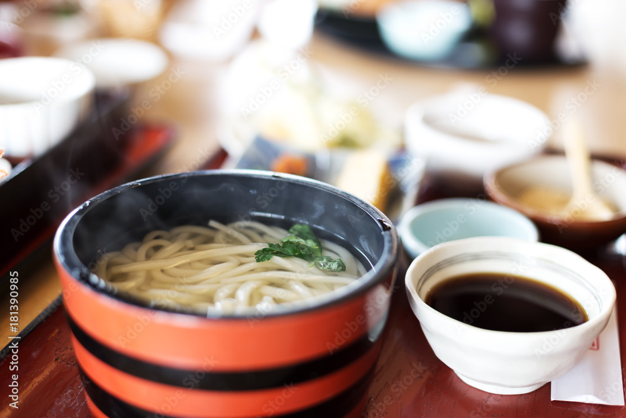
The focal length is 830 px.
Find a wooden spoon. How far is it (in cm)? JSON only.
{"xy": [581, 179], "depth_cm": 55.3}
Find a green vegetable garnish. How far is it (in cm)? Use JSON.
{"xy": [300, 249], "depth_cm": 40.8}
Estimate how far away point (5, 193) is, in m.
0.454
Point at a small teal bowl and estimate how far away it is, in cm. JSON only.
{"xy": [460, 223], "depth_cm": 54.3}
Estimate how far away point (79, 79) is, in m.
0.550
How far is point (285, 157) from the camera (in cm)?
59.0
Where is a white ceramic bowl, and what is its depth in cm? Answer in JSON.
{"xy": [508, 348], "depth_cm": 37.1}
